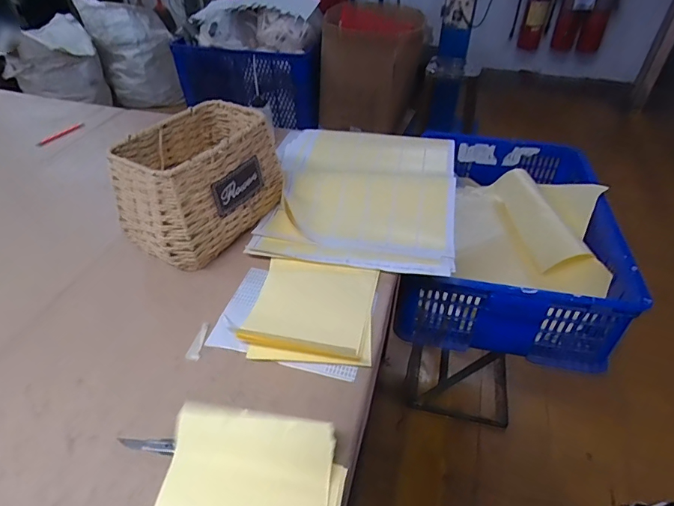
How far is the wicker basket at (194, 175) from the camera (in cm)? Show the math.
Edges: (111, 182), (282, 182)
True span ≈ 27.8 cm
Apparent span = 282 − 111 = 171 px
Focal length ≈ 430 px
Distance = focal length × true span / apparent span = 430 × 27.8 / 171 = 69.9 cm
